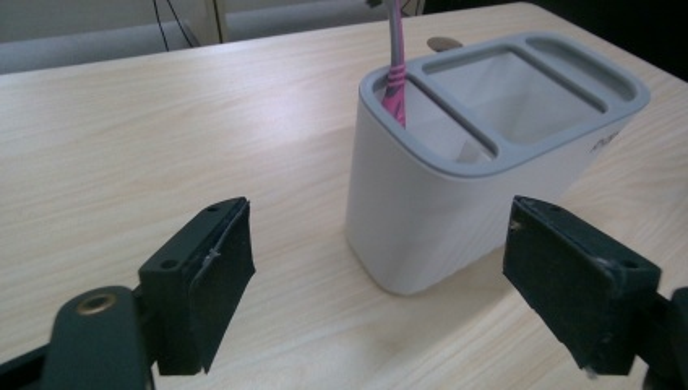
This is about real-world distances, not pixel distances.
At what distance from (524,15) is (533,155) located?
0.514 metres

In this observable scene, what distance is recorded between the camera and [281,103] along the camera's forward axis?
33.1 cm

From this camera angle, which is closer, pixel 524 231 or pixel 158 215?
pixel 524 231

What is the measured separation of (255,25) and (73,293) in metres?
1.639

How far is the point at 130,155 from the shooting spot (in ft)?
0.886

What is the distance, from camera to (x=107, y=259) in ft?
0.701

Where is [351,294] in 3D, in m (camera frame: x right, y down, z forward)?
(0.004, 0.060, 0.214)

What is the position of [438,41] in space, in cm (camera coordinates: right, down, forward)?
(12.2, -19.8, 45.2)

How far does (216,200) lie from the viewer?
9.84 inches

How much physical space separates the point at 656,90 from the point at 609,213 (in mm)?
258

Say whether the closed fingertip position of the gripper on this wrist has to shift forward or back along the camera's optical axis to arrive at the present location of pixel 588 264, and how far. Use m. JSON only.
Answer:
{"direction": "back", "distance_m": 0.046}

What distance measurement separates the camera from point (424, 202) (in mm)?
146

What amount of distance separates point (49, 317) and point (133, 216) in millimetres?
71

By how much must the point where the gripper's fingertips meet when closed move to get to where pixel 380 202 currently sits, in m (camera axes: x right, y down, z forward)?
(0.008, -0.004, 0.057)

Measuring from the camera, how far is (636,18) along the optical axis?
869 mm

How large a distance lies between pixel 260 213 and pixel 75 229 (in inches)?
4.59

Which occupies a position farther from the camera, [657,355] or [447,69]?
[447,69]

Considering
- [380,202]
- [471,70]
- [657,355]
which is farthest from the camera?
[471,70]

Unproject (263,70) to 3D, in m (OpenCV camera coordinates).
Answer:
(-0.084, -0.129, 0.365)

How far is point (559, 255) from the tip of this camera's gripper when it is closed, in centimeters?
5.3

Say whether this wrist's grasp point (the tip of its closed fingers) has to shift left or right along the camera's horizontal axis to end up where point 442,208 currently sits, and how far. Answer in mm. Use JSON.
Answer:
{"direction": "right", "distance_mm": 31}

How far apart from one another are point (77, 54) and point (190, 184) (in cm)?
151.0

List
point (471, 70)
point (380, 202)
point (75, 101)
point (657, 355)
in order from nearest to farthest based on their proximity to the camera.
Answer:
point (657, 355)
point (380, 202)
point (471, 70)
point (75, 101)

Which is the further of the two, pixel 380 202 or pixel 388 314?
pixel 388 314

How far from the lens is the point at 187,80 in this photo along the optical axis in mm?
341

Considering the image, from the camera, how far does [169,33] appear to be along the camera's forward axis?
4.287 feet

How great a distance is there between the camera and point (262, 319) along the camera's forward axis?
7.86 inches
